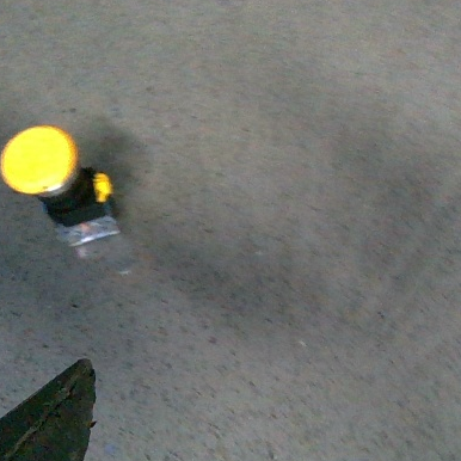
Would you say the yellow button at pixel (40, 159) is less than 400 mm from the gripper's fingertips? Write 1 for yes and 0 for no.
1
